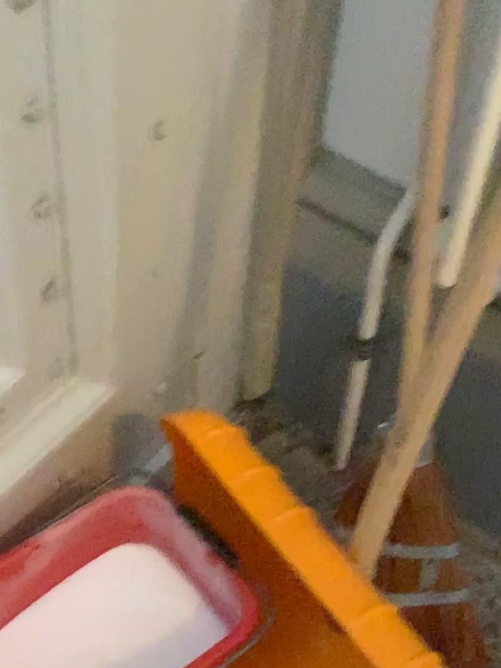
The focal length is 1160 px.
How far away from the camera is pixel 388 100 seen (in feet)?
4.48

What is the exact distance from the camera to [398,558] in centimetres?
135

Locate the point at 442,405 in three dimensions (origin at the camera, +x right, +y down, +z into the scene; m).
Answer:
(0.25, 0.09, 1.50)

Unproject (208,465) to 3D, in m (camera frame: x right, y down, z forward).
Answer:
(-0.05, 0.15, 1.30)

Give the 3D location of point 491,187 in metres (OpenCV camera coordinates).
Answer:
(0.23, -0.14, 1.08)

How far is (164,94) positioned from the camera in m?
1.17

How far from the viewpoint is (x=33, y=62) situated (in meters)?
0.99

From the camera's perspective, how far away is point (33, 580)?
4.04 feet

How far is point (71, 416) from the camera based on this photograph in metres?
1.27

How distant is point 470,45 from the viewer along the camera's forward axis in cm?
114

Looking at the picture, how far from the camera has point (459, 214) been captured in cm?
110

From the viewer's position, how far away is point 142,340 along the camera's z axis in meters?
1.36

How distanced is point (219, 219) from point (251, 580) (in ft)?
1.42
